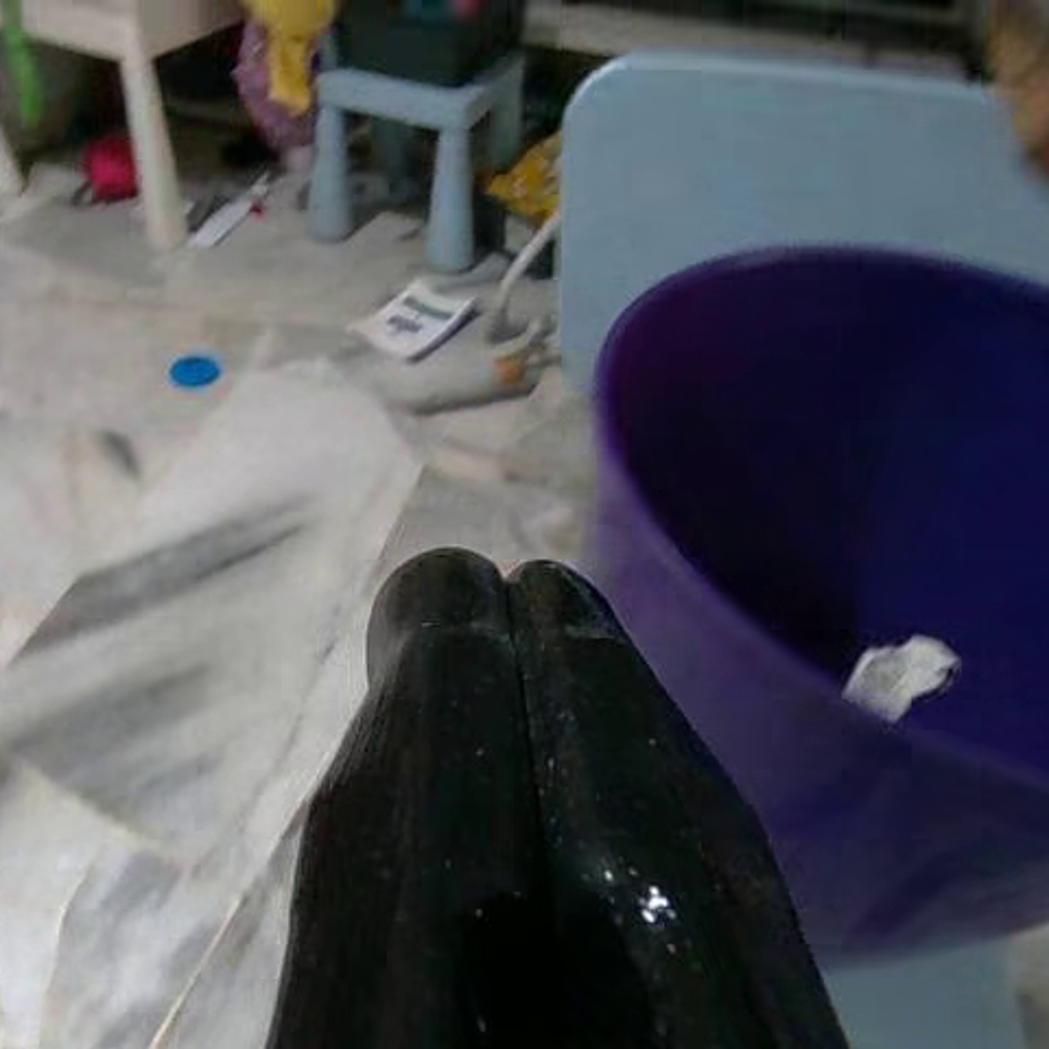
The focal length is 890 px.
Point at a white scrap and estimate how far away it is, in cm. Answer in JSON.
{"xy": [899, 672], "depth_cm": 39.8}
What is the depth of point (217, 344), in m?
1.348
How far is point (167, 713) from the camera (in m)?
0.905
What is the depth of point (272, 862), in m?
0.804
